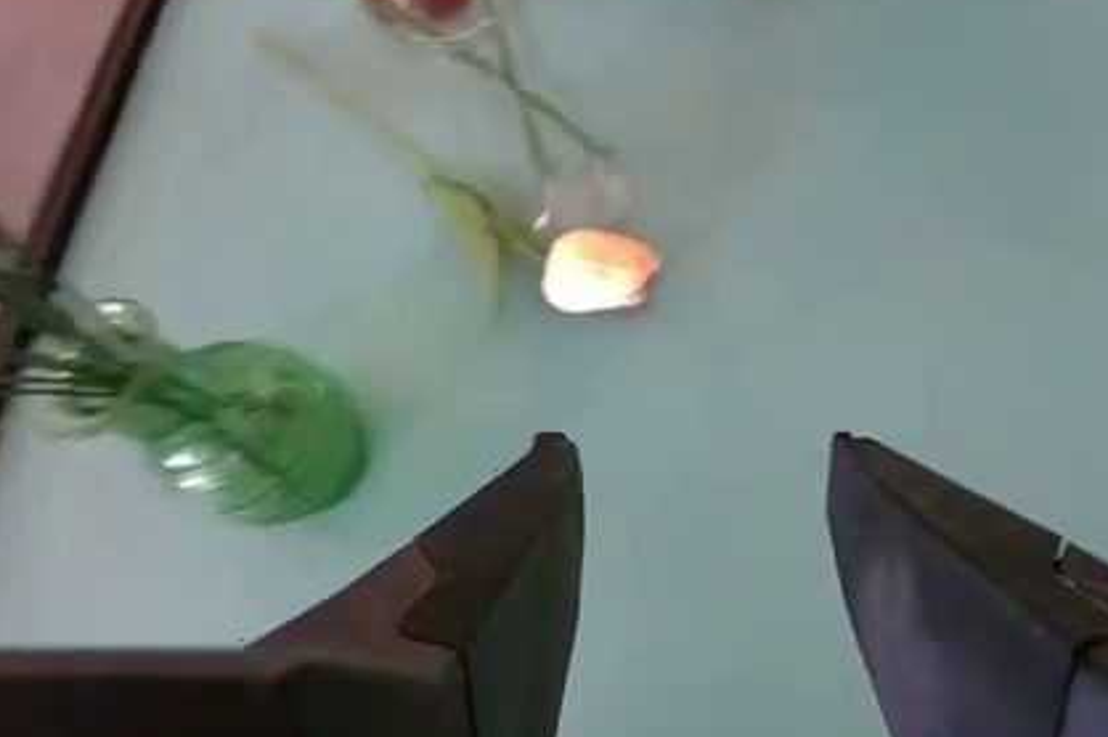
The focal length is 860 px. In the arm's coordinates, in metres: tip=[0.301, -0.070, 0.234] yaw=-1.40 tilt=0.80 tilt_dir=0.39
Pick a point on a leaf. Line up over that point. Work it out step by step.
Leaf: pixel (462, 208)
Spot straight below the gripper: (804, 629)
Offset right in the image ≈ -0.146 m
Offset up in the image ≈ 0.195 m
Image right, in the arm's axes = (cos(yaw), sin(yaw)) = (cos(-1.40), sin(-1.40)) = (0.170, -0.985)
Image up, in the arm's axes = (-sin(yaw), cos(yaw)) = (0.985, 0.170)
Move = offset right · image right + offset up · image up = -0.146 · (0.170, -0.985) + 0.195 · (0.985, 0.170) = (0.167, 0.177) m
Target = tip + move = (0.301, -0.070) + (0.167, 0.177) = (0.468, 0.107) m
Distance to move = √(0.167² + 0.177²) = 0.243 m
Lined up already (within 0.02 m)? 0.243 ≥ 0.02, so no
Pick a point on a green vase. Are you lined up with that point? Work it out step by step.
Green vase: pixel (239, 414)
Spot straight below the gripper: (804, 629)
Offset right in the image ≈ -0.199 m
Offset up in the image ≈ 0.074 m
Image right, in the arm's axes = (cos(yaw), sin(yaw)) = (cos(-1.40), sin(-1.40)) = (0.170, -0.985)
Image up, in the arm's axes = (-sin(yaw), cos(yaw)) = (0.985, 0.170)
Move = offset right · image right + offset up · image up = -0.199 · (0.170, -0.985) + 0.074 · (0.985, 0.170) = (0.039, 0.209) m
Target = tip + move = (0.301, -0.070) + (0.039, 0.209) = (0.340, 0.139) m
Distance to move = √(0.039² + 0.209²) = 0.213 m
Lined up (within 0.02 m)? 0.213 ≥ 0.02, so no
